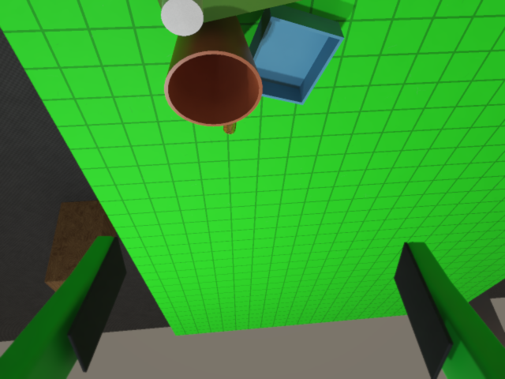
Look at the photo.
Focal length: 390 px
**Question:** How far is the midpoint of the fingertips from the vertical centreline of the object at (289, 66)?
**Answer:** 14.4 cm

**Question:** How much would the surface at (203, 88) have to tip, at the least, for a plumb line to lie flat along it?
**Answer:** 8°

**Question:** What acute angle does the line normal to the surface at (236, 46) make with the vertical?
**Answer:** 82°

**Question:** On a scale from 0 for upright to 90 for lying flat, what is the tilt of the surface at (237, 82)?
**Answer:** 8°

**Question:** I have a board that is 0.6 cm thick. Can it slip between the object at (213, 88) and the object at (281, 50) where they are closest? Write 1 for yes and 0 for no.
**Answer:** 1

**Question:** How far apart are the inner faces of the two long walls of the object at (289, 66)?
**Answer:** 7.0 cm

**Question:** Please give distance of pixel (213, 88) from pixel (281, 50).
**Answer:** 8.5 cm

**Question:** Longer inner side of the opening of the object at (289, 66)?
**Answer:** 8.4 cm

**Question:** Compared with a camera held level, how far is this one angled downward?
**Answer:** 34°

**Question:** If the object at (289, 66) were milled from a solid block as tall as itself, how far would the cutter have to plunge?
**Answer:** 2.2 cm

